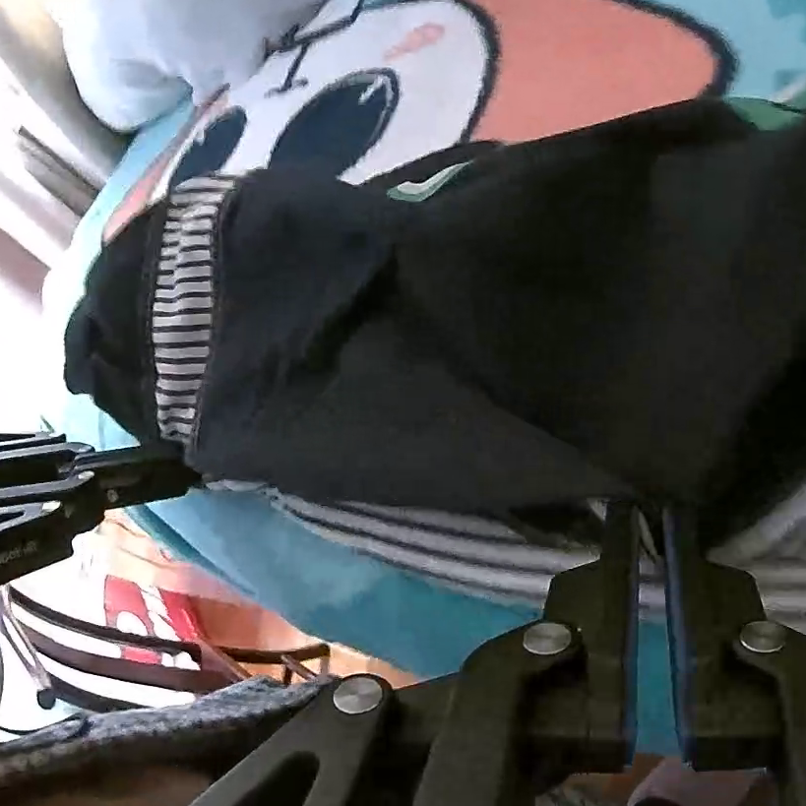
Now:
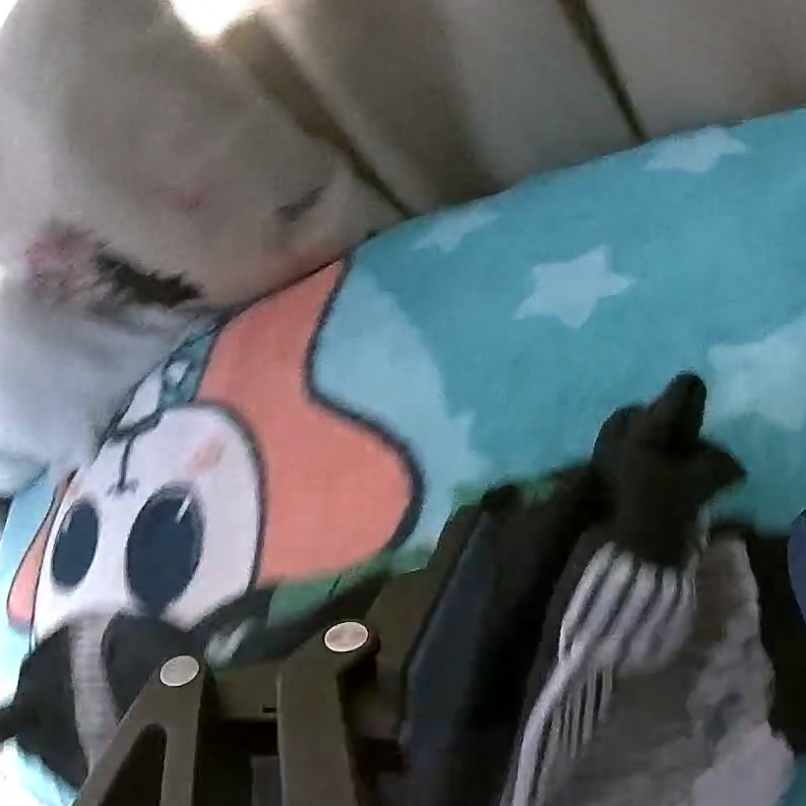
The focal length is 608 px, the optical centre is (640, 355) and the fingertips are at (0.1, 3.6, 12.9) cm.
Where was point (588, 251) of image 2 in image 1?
out of view
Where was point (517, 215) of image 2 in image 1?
out of view
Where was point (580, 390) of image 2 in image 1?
out of view
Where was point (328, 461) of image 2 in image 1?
[596, 38]
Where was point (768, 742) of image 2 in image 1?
out of view
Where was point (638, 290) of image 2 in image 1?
out of view
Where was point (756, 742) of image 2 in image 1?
out of view
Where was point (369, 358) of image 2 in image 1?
out of view
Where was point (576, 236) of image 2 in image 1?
out of view
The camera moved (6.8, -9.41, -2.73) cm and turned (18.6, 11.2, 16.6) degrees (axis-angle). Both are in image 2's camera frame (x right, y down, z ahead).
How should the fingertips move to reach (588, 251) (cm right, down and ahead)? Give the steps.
Same point in image 1: out of view, so can't triangulate
Depth by eye ≈ 31.4 cm
Right of the camera = (x - centre x) × depth / focal length = (588 - 640) × 31.4 / 608 = -2.7 cm
Down from the camera = (y - centre y) × depth / focal length = (251 - 355) × 31.4 / 608 = -5.4 cm
From the fingertips = (right, down, depth) - fingertips = (-2.7, -5.4, 31.4) - (0.1, 3.6, 12.9) = (-2.8, -9.0, 18.5) cm
If I closed now, would that point be between the fingertips? no
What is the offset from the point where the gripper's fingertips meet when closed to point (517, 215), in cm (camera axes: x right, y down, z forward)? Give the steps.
Same point in image 1: out of view, so can't triangulate
Depth by eye ≈ 35.2 cm
Right of the camera ≈ -7.4 cm
Down from the camera ≈ -8.4 cm
From the fingertips = (right, down, depth) - fingertips = (-7.4, -8.4, 35.2) - (0.1, 3.6, 12.9) = (-7.5, -12.0, 22.3) cm
If I closed now, would that point be between the fingertips? no
